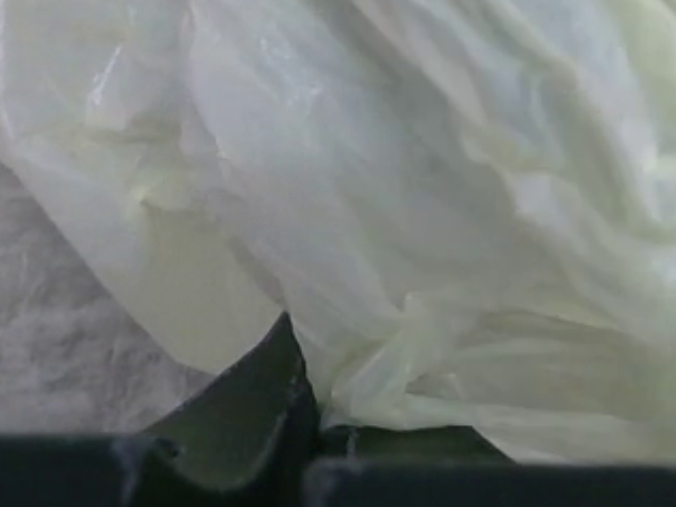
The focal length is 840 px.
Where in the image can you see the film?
(486, 193)

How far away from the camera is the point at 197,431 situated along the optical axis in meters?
0.08

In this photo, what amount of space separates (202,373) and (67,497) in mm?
254

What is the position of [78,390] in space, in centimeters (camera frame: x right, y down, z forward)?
(-8.1, 4.2, 26.7)

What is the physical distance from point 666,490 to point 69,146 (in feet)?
0.66

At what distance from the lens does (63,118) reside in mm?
213

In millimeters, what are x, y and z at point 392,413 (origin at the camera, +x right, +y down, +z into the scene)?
(6, 17, 92)

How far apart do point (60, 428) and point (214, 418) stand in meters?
0.19

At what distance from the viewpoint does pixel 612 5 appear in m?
0.08

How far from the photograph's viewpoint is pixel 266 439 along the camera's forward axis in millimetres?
82

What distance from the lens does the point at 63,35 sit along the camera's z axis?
207 mm

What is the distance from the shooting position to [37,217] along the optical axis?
0.26 metres

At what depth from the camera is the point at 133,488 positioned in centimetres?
3.9

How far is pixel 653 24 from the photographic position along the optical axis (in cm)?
8.2
